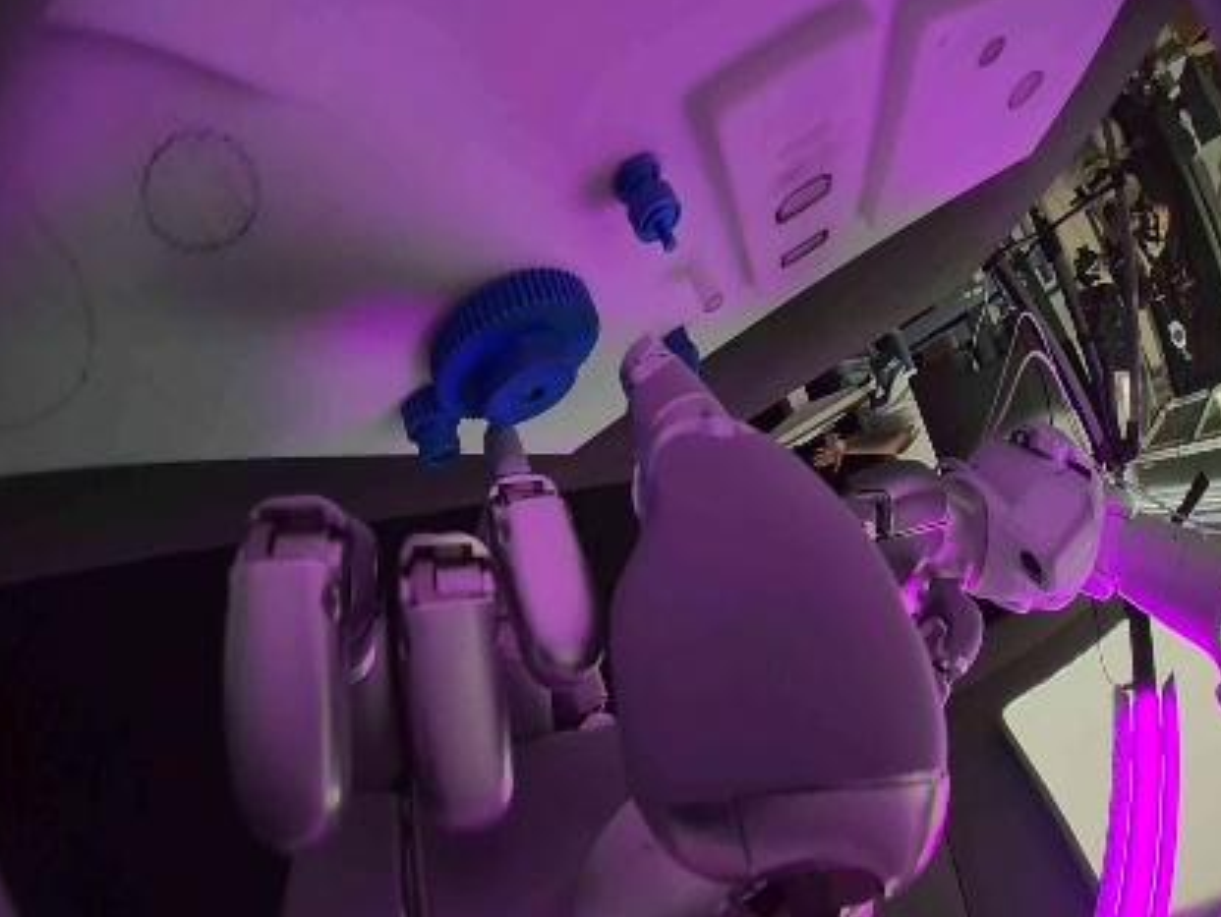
More than 0.08 meters wide: is that true of the blue gear at <514, 346>? Answer yes or no.
No.
